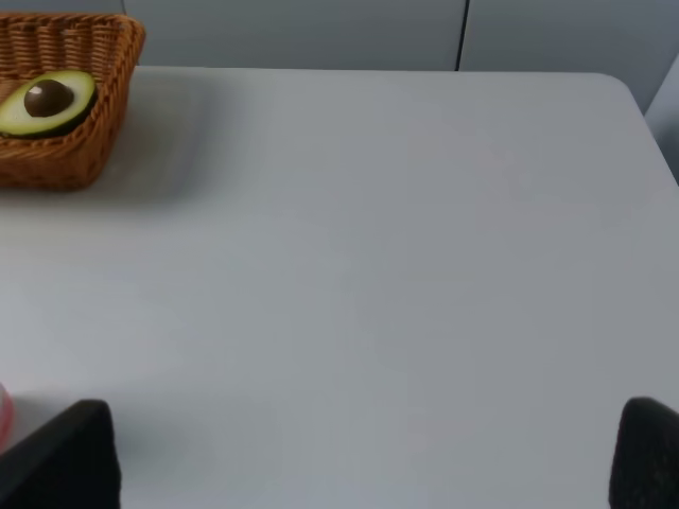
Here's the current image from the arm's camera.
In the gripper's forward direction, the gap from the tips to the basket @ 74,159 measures 38 cm.
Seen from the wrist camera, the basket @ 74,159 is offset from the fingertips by 20 cm to the left.
